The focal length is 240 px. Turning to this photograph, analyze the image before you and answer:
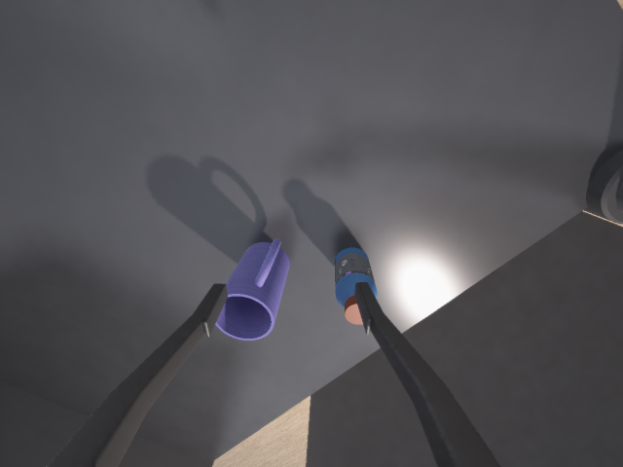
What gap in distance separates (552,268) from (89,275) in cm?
98.0

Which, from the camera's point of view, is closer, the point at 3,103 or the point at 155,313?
the point at 3,103

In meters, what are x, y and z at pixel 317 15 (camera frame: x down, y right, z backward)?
(-0.201, 0.006, -0.218)

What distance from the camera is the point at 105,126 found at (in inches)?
10.87

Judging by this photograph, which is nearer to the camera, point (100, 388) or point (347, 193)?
point (347, 193)

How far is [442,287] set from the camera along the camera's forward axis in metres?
0.345

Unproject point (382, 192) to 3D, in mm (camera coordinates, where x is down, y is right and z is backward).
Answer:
(-50, 86, -288)

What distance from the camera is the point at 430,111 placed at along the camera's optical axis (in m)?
0.246

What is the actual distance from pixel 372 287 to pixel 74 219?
41.8 cm

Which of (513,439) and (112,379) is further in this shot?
(112,379)

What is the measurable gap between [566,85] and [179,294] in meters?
0.545

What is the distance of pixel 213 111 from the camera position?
10.26 inches

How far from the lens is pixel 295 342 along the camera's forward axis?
42.1 centimetres

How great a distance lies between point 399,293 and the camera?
0.356 meters

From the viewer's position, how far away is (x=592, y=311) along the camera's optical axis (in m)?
0.485

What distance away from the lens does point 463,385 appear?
23.40 inches

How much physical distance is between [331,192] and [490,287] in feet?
2.185
